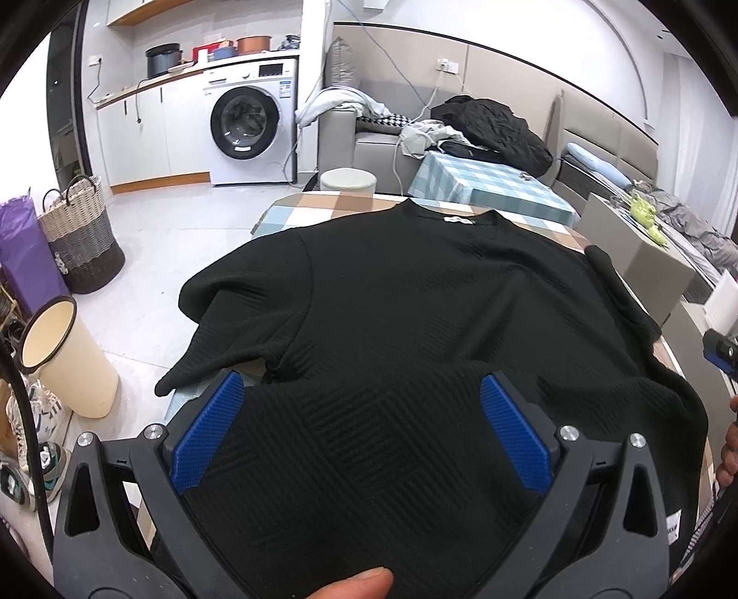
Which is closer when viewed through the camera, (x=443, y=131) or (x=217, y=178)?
(x=443, y=131)

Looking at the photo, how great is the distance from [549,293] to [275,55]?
216.6cm

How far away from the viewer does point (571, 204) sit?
1.94m

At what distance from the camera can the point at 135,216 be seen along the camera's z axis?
1669 millimetres

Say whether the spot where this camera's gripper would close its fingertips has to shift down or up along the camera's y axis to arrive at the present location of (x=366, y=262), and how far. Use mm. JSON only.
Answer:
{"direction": "up", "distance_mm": 81}

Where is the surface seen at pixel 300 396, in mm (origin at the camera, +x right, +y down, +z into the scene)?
(-53, 94, 236)

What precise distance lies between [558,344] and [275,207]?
62.9 cm

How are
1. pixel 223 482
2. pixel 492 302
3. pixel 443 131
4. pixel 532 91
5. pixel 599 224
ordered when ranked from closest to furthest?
pixel 223 482 < pixel 492 302 < pixel 599 224 < pixel 443 131 < pixel 532 91

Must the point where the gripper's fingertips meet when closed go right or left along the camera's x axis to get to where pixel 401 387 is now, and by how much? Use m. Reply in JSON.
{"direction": "right", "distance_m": 0.036}

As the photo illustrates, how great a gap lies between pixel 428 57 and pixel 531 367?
2721 millimetres

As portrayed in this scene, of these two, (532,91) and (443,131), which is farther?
(532,91)

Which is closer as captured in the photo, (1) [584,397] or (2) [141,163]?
(1) [584,397]

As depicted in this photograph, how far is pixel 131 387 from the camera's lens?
28.94 inches

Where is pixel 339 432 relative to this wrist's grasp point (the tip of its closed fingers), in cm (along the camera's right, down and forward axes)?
(-1.8, 9.0, 9.7)

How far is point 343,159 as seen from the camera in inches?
65.97

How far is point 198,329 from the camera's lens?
1.062ft

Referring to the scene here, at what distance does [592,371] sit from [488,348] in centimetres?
18.8

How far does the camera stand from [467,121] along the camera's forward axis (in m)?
1.57

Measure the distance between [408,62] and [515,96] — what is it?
3.676 ft

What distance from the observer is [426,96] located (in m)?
2.11

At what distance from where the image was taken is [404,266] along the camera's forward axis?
466 millimetres

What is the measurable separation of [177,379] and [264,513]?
0.589 ft

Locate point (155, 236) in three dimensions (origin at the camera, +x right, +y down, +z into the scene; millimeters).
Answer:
(-1321, -353, 1461)

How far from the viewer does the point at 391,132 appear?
175.1 cm

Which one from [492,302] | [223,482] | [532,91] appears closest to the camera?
[223,482]

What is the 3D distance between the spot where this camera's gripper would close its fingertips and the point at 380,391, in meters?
0.12

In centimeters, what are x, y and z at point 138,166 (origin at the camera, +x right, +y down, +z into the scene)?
(-221.6, -124.5, 198.3)
